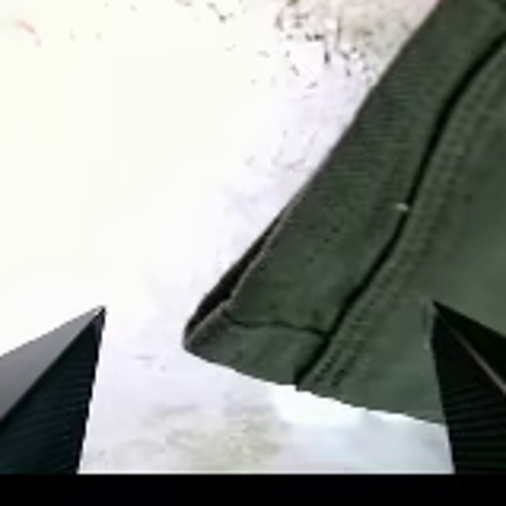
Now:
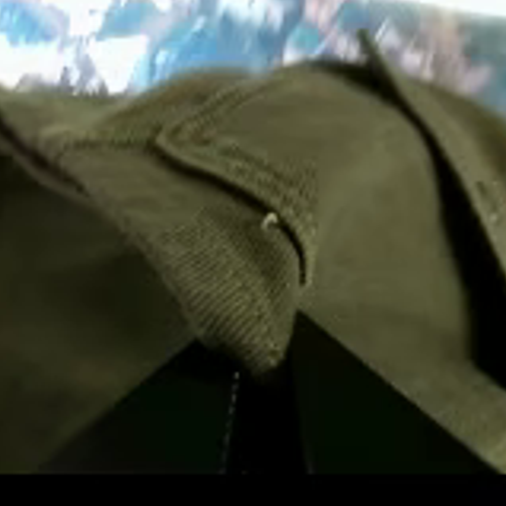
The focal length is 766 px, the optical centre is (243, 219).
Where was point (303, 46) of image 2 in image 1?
out of view
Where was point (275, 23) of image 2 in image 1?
out of view
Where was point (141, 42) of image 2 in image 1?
out of view
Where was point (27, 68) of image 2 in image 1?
out of view
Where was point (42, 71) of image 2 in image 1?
out of view
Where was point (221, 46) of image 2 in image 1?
out of view
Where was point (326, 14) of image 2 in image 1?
out of view
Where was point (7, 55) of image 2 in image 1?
out of view
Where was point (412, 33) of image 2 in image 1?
out of view
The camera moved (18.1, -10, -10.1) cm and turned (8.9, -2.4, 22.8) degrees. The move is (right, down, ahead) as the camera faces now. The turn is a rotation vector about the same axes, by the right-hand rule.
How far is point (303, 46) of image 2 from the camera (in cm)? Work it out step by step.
Match in image 1: out of view, so can't triangulate
Depth ≈ 41.2 cm
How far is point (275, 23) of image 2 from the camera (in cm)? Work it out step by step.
Match in image 1: out of view, so can't triangulate
Depth ≈ 40.0 cm
